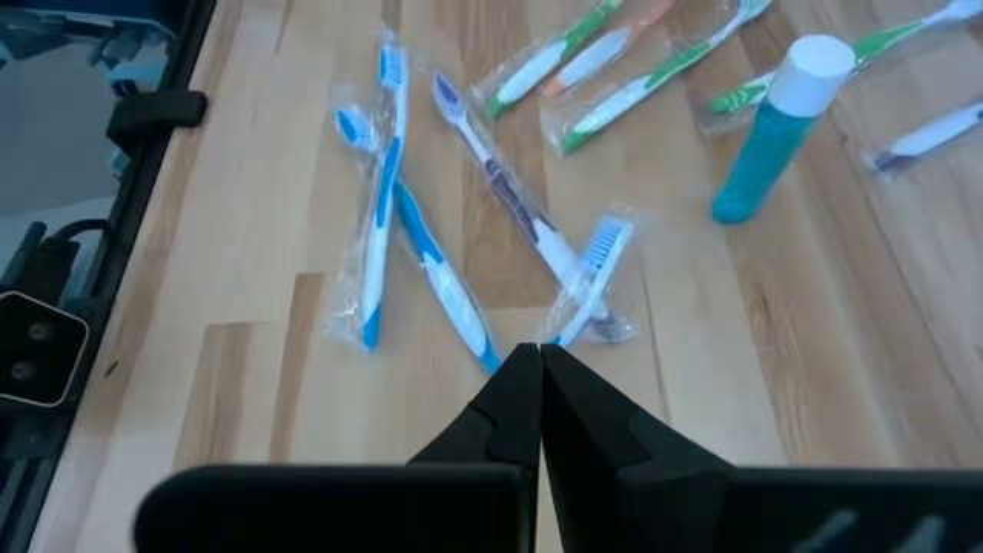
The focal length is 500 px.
The width across the white cap at (820, 59) works out to 2.2 cm.
